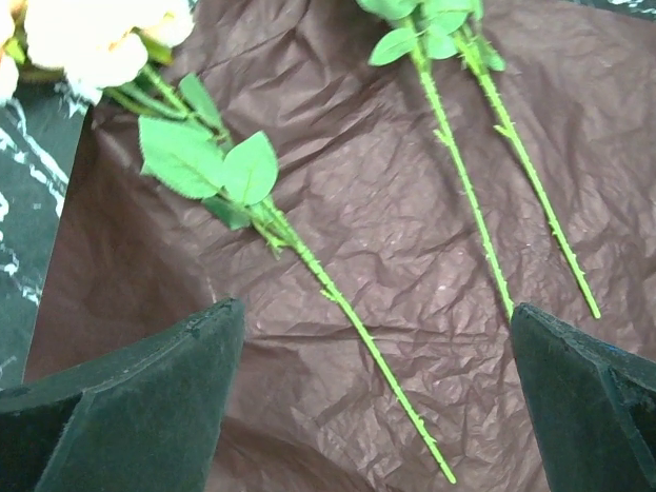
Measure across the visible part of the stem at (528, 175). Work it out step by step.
Real size ≈ 25.7 cm
Edge pixels: (460, 32), (597, 318)
Apparent size = sqrt((597 - 460)^2 + (318 - 32)^2) = 317 px
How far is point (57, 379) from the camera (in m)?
0.083
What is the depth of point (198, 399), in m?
0.115
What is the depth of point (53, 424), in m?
0.064
